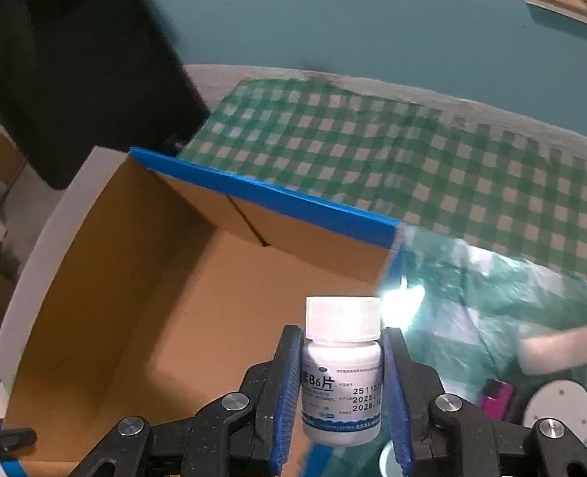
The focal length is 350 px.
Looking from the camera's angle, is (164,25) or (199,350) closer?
(199,350)

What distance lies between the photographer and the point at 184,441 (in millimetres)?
70

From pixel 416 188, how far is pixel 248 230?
47.3 centimetres

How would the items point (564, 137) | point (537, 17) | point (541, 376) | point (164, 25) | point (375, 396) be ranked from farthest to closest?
point (164, 25) > point (564, 137) > point (537, 17) > point (541, 376) > point (375, 396)

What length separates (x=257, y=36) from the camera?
820 mm

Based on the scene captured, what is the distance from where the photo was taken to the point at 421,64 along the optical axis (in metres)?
0.66

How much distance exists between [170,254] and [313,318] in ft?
0.83

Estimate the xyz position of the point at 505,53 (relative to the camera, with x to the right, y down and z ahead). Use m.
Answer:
(0.396, -0.368, 0.513)

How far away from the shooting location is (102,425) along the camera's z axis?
0.904 ft

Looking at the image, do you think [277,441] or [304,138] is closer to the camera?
[277,441]

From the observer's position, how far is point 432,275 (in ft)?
0.83

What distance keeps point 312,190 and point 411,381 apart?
2.240 feet

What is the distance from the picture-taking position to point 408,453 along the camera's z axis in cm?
6.2

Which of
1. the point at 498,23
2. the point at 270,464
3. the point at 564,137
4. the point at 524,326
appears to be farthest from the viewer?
the point at 564,137

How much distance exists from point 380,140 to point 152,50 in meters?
0.79

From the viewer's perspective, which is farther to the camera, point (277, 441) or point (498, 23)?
point (498, 23)

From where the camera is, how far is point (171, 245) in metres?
0.33

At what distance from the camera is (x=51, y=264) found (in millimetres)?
400

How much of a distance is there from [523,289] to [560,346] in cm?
6.3

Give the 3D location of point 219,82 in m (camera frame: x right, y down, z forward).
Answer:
(-0.264, -0.524, 1.079)

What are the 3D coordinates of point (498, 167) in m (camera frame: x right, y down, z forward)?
(0.427, -0.155, 0.631)

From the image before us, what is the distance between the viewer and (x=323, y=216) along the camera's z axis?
0.19 metres

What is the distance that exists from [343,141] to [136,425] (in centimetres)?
78.2
